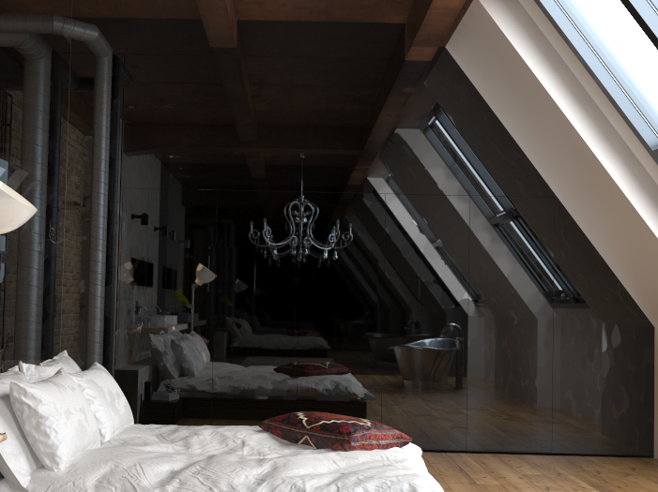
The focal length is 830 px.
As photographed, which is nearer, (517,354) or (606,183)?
(606,183)

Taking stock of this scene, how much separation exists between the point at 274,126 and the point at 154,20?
129 centimetres

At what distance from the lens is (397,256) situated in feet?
21.5

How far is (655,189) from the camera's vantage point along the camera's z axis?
5.57 meters

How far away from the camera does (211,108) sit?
6.58 meters

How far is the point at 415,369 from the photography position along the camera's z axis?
21.4 feet

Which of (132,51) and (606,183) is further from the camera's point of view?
(132,51)

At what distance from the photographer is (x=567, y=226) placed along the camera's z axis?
6.64 metres

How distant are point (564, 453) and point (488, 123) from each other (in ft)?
8.66

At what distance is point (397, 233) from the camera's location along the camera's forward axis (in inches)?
259

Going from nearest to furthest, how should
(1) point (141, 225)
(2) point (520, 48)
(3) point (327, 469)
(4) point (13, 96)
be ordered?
(3) point (327, 469) → (4) point (13, 96) → (2) point (520, 48) → (1) point (141, 225)

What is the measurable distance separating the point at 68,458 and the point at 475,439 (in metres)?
3.86

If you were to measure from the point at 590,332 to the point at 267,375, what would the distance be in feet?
8.34

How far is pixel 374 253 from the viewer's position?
655 cm

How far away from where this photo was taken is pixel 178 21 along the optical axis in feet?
21.7

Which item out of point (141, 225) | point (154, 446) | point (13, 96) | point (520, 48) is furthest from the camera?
point (141, 225)

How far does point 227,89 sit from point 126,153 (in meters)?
0.95

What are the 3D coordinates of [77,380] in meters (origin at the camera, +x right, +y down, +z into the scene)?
(-1.28, 0.68, 4.17)

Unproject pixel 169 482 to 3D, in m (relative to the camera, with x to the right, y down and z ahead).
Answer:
(-0.65, 0.97, 3.36)

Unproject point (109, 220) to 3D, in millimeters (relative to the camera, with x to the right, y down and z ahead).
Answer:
(-1731, -200, 6481)

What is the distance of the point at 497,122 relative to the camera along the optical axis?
667cm

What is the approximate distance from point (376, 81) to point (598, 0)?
209 centimetres
